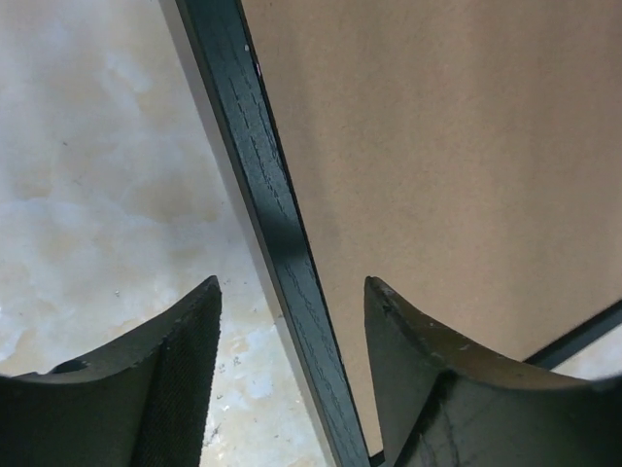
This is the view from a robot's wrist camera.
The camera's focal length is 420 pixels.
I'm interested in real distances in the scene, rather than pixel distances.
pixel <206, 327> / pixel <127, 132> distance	0.071 m.
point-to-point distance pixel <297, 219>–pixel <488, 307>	0.138 m.
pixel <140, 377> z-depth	0.066 m.
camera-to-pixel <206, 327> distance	0.114 m.
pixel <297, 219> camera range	0.166 m.
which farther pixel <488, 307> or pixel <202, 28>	Pixel <488, 307>.
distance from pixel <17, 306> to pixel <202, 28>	0.112 m.
